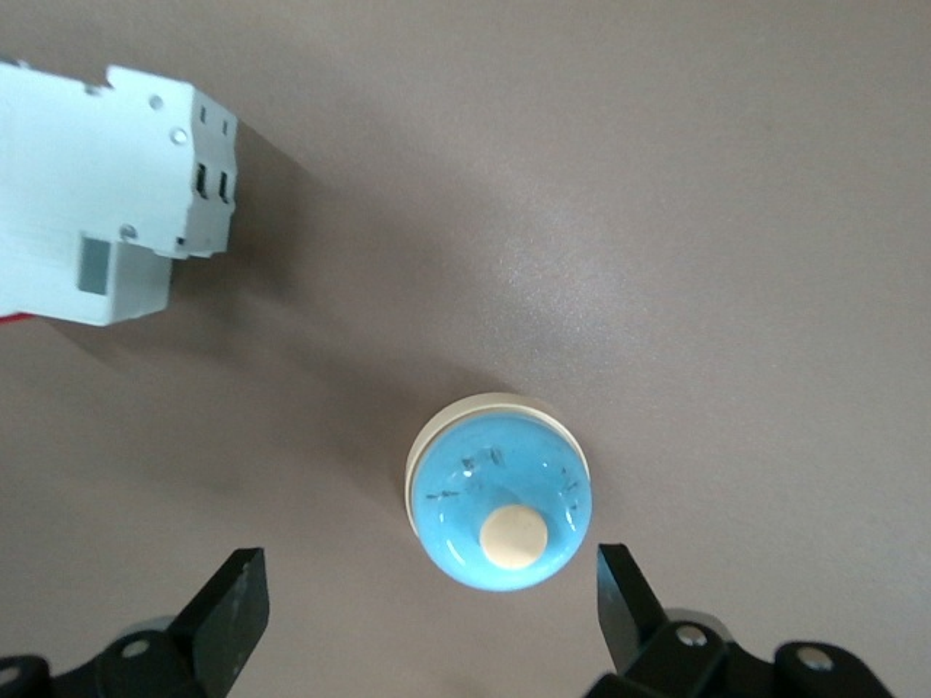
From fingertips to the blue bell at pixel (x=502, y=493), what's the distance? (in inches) 1.1 inches in a straight line.
